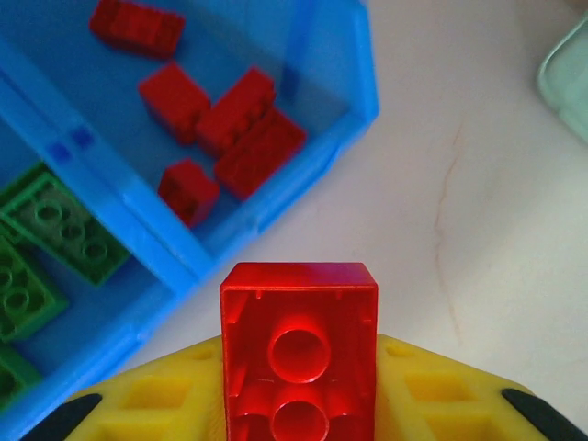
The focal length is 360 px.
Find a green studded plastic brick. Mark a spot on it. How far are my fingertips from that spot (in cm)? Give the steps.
Where the fingertips would meet: pixel (300, 354), depth ~ 9.4 cm
Green studded plastic brick: pixel (46, 213), depth ~ 20.9 cm
Forward = object depth - fingertip depth = 20.9 - 9.4 = 11.5 cm
Right of the fingertips ~ -14.6 cm
Down from the fingertips ~ -3.9 cm
Straight-line distance = sqrt(forward**2 + right**2 + down**2) = sqrt(11.5**2 + (-14.6)**2 + (-3.9)**2) = 19.0 cm
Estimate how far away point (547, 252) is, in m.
0.28
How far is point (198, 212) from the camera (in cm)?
23.2
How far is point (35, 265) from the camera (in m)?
0.22
